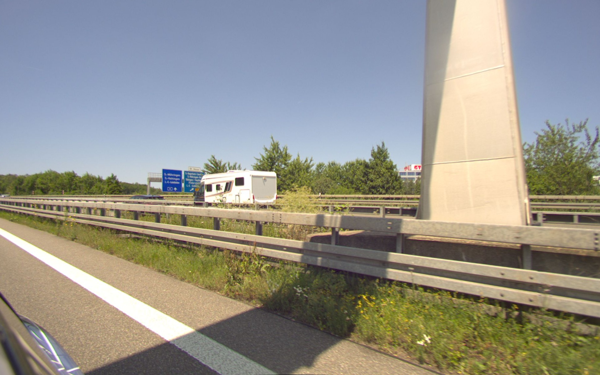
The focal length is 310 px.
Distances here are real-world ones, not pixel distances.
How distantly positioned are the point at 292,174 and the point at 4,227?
46.0 feet

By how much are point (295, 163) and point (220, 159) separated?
13.6m

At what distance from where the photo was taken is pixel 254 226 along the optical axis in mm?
9027

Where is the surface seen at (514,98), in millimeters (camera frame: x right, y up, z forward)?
(2696, 1054, 3842)

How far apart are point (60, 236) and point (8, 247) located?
225 cm

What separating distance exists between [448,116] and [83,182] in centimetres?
9405

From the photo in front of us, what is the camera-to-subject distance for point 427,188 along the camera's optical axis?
4.45m

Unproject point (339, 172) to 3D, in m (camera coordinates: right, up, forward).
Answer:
(7.09, 2.17, 50.13)

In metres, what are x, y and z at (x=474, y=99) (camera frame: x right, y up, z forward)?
(2.34, 1.10, 4.06)

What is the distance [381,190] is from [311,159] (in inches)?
438

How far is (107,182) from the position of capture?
218 ft

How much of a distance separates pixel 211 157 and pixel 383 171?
82.4 ft

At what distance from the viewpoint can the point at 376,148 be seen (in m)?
28.7

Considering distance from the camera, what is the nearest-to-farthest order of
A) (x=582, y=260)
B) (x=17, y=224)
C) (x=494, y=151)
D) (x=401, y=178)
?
(x=582, y=260) < (x=494, y=151) < (x=17, y=224) < (x=401, y=178)

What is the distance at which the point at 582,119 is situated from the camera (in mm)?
19333

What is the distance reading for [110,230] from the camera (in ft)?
31.7

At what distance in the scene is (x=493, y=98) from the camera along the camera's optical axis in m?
3.94

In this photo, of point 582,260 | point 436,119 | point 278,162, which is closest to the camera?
point 582,260

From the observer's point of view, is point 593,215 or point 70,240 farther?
point 593,215

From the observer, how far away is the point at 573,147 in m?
21.4

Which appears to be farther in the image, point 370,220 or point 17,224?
point 17,224

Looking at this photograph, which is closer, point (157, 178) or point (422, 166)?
point (422, 166)

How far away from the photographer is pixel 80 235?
9.74m
